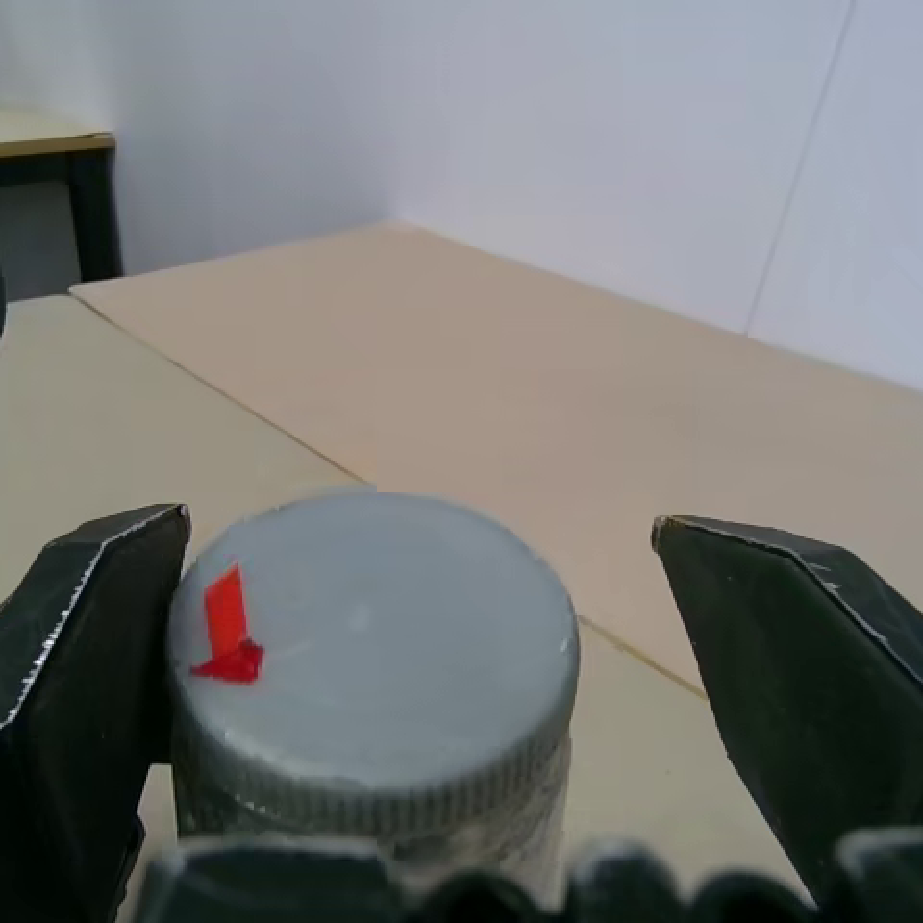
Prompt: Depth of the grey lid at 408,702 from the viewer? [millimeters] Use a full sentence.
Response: From the lens, the grey lid at 408,702 is about 69 mm away.

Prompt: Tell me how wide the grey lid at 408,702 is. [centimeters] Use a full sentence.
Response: Side to side, the width of the grey lid at 408,702 is about 4.2 cm.

